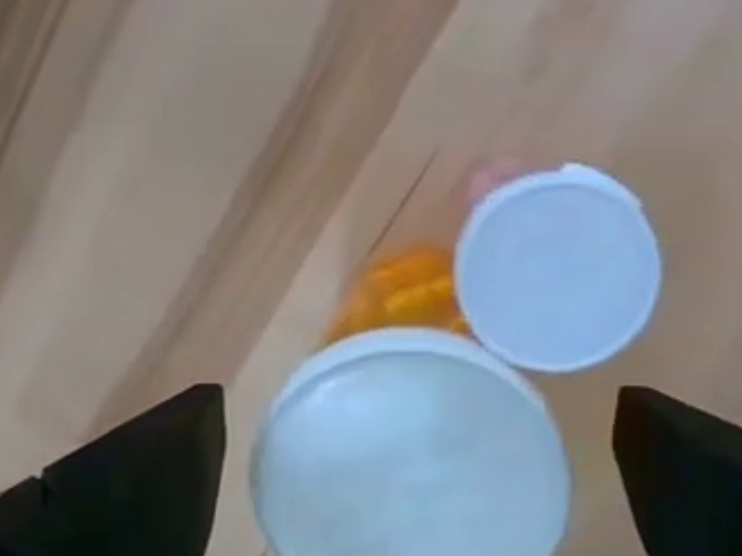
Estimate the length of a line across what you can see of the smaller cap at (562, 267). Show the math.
Physical size ~ 3.2 cm
Edges: (459, 309), (653, 232)
Apparent size = sqrt((653 - 459)**2 + (309 - 232)**2) = 209 px
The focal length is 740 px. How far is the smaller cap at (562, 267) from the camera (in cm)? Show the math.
Depth = focal length * physical size / apparent size = 740 * 3.2 / 209 = 11.3 cm
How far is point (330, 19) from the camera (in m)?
0.15
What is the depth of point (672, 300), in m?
0.16
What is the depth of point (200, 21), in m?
0.15
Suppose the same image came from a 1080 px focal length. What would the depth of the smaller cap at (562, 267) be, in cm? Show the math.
Depth = focal length * physical size / apparent size = 1080 * 3.2 / 209 = 16.5 cm
